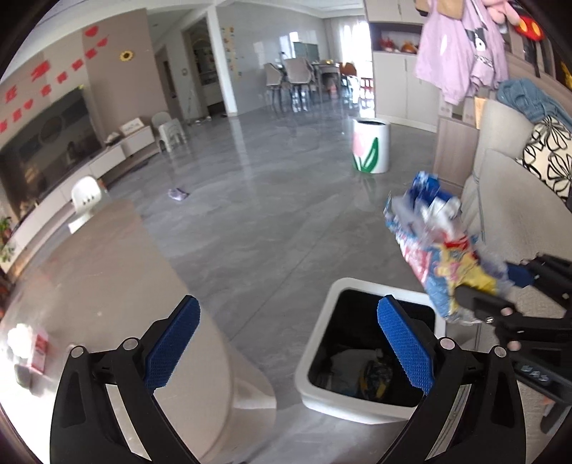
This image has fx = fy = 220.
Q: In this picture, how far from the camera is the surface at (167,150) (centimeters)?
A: 235.3 centimeters
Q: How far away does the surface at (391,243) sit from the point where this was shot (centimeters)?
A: 75.6 centimeters
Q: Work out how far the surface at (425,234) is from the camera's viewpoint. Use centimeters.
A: 11.4 centimeters
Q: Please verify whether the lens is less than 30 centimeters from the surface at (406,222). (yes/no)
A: yes
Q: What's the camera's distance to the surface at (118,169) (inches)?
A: 78.0 inches
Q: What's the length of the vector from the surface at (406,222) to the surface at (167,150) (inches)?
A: 116.7 inches
